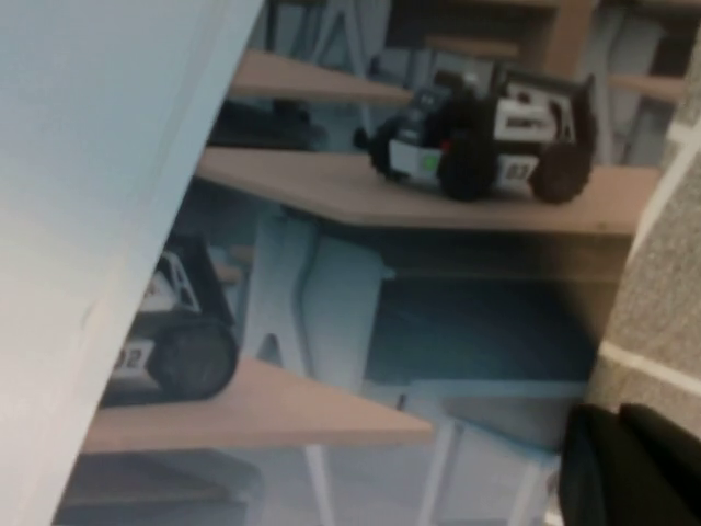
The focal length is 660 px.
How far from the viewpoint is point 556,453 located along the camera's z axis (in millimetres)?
122

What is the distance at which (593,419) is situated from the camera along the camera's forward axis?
0.11 m

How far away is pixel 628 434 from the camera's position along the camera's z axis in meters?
0.10

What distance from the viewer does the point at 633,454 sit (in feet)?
0.31

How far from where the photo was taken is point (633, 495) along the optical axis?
3.33 inches

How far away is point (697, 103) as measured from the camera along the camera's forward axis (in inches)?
3.87

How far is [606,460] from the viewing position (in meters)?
0.10
